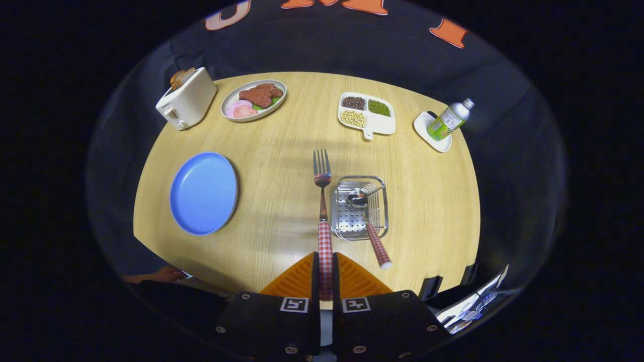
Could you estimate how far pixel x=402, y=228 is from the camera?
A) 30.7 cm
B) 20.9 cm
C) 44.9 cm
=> A
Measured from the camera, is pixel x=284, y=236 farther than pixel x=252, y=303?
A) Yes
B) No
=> A
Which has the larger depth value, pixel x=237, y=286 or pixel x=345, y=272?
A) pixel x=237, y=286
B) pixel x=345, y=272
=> A
